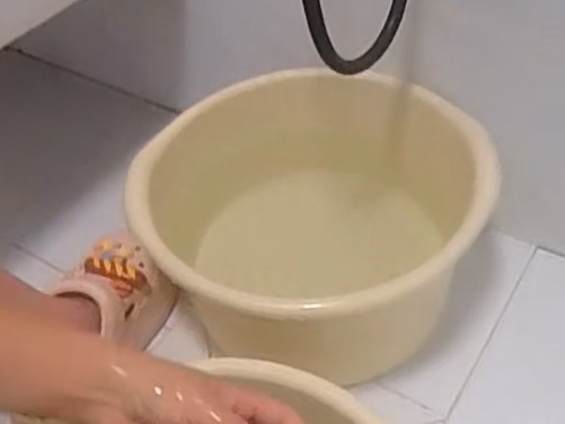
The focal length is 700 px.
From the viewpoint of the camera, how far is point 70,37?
1149 mm

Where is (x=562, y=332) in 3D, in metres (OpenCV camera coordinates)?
(0.302, 0.129, 0.745)

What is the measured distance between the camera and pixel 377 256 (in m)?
0.817

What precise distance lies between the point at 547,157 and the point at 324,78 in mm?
268

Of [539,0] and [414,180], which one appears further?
[414,180]

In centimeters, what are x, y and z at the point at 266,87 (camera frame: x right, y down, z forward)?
(-1.7, -14.2, 80.3)

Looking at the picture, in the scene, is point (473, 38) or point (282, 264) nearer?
point (473, 38)

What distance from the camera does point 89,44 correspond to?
45.07 inches

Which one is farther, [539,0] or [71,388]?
[539,0]

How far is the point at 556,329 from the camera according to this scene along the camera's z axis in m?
0.749

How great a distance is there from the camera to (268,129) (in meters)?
0.819

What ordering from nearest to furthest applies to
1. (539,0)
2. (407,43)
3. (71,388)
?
(71,388) → (539,0) → (407,43)

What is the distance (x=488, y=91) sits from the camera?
77.1 cm

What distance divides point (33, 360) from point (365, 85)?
49.3cm

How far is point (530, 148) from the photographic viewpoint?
0.788 m

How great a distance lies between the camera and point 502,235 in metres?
0.843

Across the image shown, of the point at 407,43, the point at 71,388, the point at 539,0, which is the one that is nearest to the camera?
the point at 71,388

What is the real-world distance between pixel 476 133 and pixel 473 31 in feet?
0.451

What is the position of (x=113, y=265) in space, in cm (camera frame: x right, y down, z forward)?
(-17.2, 5.5, 73.1)

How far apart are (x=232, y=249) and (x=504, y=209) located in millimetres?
329

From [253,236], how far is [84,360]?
0.427 meters

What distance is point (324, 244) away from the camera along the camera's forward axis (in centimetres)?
82.8
